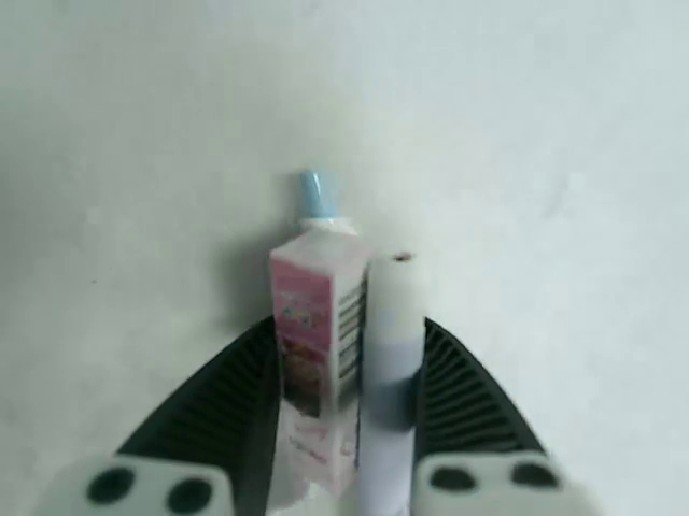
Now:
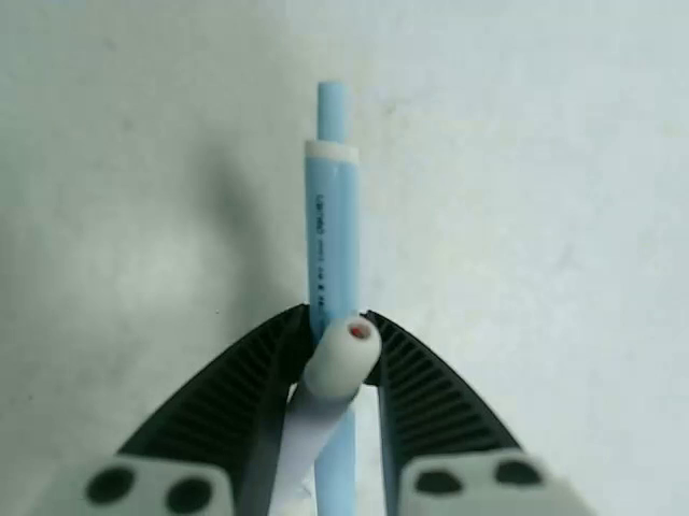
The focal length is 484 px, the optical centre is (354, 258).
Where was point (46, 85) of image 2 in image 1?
out of view
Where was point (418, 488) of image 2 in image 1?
on the gripper
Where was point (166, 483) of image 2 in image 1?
on the gripper
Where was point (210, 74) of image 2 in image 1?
out of view
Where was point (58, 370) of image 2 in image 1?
out of view
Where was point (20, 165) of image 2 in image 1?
out of view
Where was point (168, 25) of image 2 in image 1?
out of view
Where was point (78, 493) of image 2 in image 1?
on the gripper
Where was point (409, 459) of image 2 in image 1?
on the gripper
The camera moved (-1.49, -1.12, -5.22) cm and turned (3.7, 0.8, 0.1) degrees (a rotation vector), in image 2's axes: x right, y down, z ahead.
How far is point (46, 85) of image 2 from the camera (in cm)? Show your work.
Same point in image 1: out of view, so can't triangulate
Estimated depth ≈ 14.1 cm
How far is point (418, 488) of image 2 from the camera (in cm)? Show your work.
Same point in image 1: it moves with the camera, so can't triangulate
Estimated depth ≈ 7.7 cm
